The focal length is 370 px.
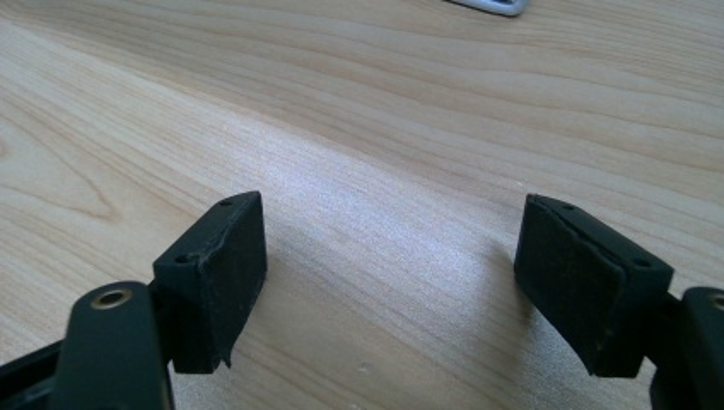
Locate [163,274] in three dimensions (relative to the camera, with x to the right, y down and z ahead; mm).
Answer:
(-34, 12, 63)

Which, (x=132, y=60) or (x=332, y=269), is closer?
(x=332, y=269)

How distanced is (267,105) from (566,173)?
105 millimetres

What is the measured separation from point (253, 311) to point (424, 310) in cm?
4.6

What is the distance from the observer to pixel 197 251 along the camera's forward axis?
0.066m

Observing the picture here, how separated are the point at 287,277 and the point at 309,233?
0.048 feet

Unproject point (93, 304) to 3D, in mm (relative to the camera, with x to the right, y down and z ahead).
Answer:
(-44, 16, 60)

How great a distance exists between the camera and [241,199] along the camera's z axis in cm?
8.8

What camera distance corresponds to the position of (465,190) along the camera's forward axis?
0.118 metres

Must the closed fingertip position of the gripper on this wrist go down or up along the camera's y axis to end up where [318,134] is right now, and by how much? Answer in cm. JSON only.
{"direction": "up", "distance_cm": 3.1}

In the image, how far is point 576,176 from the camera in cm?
12.1

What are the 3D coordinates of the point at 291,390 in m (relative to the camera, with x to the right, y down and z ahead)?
(-0.017, 0.046, 0.091)

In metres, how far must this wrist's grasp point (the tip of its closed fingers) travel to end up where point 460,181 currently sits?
0.028

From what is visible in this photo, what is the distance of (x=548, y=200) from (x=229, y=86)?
0.115 meters

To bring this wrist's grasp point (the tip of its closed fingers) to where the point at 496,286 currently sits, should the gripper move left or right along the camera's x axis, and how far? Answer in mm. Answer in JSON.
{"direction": "right", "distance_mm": 29}

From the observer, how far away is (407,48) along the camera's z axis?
0.148m

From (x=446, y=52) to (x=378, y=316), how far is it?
0.107 metres

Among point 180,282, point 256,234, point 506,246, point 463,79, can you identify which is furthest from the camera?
point 463,79

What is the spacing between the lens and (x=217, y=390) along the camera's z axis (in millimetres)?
91

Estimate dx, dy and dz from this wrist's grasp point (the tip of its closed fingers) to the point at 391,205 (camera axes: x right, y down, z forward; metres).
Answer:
(0.001, -0.006, 0.003)

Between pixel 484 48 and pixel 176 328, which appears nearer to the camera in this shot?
pixel 176 328

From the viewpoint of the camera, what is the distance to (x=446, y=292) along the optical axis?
103mm

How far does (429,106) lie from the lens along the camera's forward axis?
0.440 feet

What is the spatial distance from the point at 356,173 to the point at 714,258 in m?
0.109

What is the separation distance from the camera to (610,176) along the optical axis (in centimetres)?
12.1

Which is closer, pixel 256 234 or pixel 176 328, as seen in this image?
pixel 176 328

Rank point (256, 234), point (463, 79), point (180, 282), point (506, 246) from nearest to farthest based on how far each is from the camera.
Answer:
point (180, 282) < point (256, 234) < point (506, 246) < point (463, 79)
